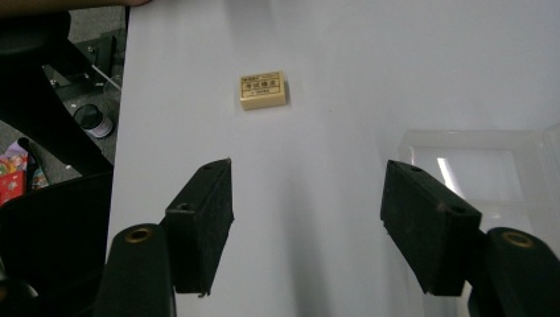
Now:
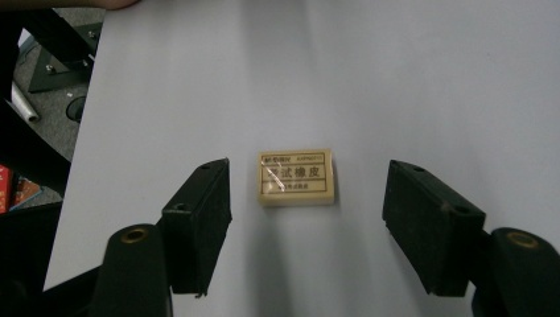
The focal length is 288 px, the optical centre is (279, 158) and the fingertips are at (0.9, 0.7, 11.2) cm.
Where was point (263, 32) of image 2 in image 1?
[240, 15]
